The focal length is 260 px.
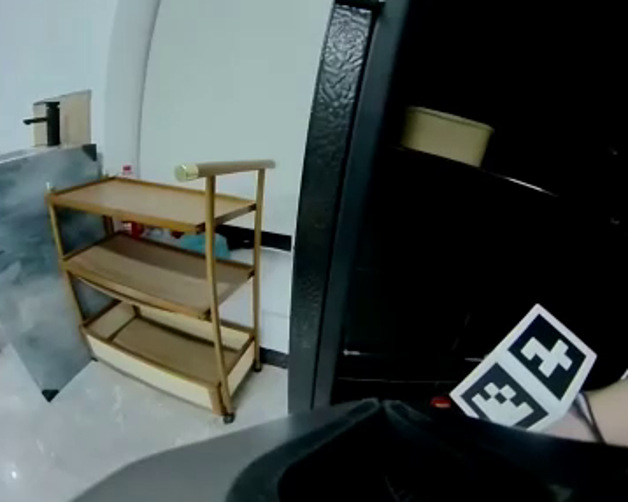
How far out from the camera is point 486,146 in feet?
0.81

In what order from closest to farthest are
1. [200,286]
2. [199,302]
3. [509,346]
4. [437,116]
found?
[509,346], [437,116], [199,302], [200,286]

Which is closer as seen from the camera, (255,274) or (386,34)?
(386,34)

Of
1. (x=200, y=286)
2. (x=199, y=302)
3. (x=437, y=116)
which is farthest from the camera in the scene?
(x=200, y=286)

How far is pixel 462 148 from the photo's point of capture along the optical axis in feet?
0.82

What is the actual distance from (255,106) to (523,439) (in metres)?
1.06

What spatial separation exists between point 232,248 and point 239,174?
0.31m

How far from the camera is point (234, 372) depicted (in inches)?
34.28

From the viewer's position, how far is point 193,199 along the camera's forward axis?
781 millimetres

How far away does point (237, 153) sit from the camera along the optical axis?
3.220 ft

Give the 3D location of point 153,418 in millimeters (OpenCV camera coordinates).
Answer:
(-597, 568, 816)

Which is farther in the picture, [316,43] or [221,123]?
[221,123]

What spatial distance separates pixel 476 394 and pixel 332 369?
11.4cm

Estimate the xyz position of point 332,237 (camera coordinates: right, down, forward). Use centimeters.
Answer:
(1.0, -0.7, 14.9)

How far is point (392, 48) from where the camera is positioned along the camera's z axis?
0.11 m

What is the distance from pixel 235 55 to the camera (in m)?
0.86

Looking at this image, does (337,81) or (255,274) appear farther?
(255,274)

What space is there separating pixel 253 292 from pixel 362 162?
868mm

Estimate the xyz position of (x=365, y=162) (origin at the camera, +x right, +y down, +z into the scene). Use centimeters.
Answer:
(2.5, -4.6, 13.1)

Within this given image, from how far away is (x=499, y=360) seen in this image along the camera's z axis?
0.15 metres

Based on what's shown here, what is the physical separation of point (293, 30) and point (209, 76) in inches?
13.59

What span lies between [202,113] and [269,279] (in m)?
0.68

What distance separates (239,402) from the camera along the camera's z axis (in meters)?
0.91
